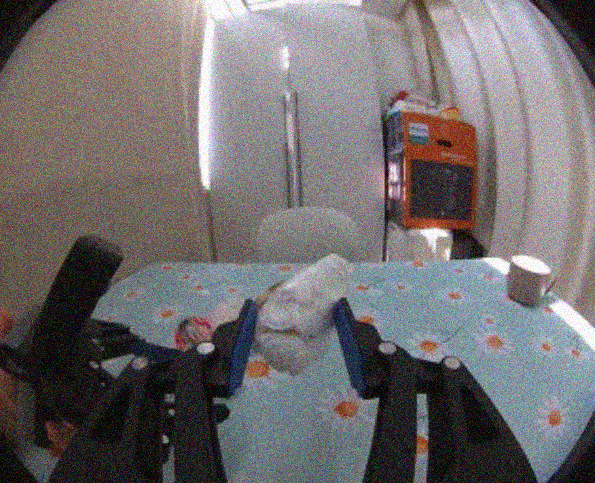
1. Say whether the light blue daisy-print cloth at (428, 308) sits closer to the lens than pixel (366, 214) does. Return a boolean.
true
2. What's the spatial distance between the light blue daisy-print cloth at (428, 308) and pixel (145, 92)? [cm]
around 90.4 cm
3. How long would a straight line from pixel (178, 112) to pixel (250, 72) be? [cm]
around 63.9 cm
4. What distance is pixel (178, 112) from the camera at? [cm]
around 68.8 cm
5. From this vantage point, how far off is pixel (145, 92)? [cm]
around 47.9 cm
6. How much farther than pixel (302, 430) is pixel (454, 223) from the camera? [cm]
around 76.6 cm
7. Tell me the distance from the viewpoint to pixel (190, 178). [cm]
around 80.5 cm
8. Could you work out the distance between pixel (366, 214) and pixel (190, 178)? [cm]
around 91.0 cm
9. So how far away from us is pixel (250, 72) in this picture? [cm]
around 103.3 cm
